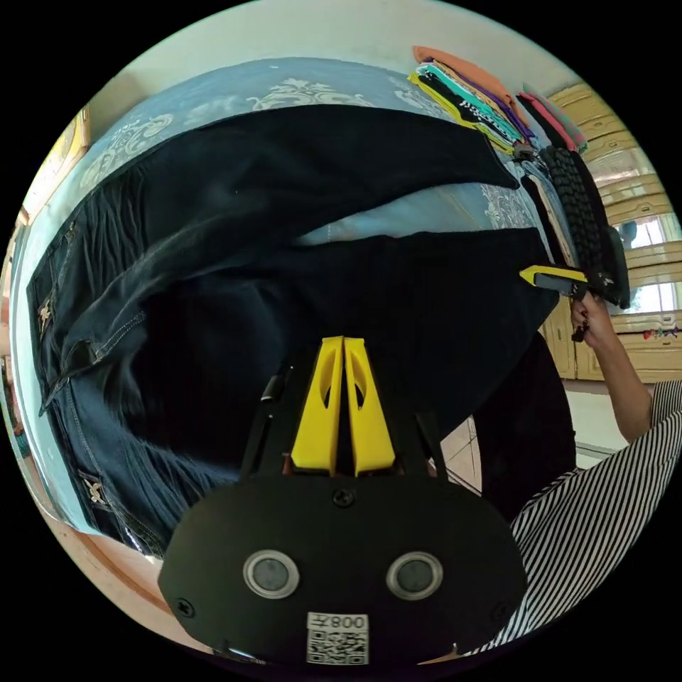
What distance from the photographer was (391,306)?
22.2cm

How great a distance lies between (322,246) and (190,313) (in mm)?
156

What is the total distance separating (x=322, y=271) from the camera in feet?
0.664

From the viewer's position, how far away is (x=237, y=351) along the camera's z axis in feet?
0.571

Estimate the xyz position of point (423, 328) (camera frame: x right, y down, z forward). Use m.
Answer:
(0.099, -0.023, 0.234)

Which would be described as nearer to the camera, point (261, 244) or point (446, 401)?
point (261, 244)

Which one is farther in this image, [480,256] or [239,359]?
[480,256]

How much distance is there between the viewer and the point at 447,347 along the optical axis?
0.803 ft

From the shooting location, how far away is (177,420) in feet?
0.469

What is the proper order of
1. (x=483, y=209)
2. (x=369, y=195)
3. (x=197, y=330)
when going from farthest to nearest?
(x=483, y=209)
(x=369, y=195)
(x=197, y=330)

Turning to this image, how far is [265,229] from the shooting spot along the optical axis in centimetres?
17.5

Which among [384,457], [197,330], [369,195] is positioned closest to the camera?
[384,457]

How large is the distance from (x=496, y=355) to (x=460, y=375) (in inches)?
3.87

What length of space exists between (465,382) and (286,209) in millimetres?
319

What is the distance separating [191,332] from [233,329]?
4.4 cm

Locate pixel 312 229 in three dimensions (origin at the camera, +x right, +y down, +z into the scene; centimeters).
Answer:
(-3.4, -13.3, 20.4)

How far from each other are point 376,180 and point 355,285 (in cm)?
17.3

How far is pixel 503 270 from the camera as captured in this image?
28.8 centimetres

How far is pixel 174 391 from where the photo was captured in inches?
5.76

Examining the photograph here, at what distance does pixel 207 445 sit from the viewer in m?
0.151

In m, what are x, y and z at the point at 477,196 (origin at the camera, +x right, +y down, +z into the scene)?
(0.288, -0.323, 0.298)

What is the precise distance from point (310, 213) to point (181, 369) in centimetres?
21.0

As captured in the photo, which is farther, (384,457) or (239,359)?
(239,359)
